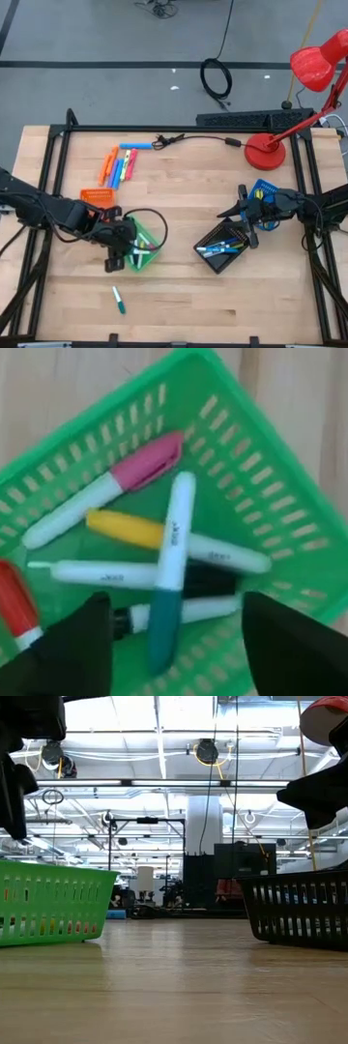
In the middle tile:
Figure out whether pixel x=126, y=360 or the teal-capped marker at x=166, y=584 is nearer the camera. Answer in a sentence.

Of the teal-capped marker at x=166, y=584 and pixel x=126, y=360, nearest the camera position is the teal-capped marker at x=166, y=584.

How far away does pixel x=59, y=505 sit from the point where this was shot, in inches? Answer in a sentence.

Pixel x=59, y=505 sits 7.2 inches from the camera.

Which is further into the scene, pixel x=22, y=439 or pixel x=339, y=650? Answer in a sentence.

Of the pair pixel x=22, y=439 and pixel x=339, y=650, the one farther out is pixel x=22, y=439.

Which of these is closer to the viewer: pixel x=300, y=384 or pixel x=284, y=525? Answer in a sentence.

Looking at pixel x=300, y=384 and pixel x=284, y=525, what sits nearer the lens is pixel x=284, y=525.

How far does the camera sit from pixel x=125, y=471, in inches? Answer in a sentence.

Seen from the camera, pixel x=125, y=471 lies at a depth of 7.4 inches.

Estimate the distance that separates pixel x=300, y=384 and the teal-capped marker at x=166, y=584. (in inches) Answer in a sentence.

The distance of pixel x=300, y=384 from the teal-capped marker at x=166, y=584 is about 5.1 inches.

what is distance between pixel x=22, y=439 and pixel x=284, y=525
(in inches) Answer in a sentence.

Taking depth into account, pixel x=22, y=439 and pixel x=284, y=525 are 5.0 inches apart.

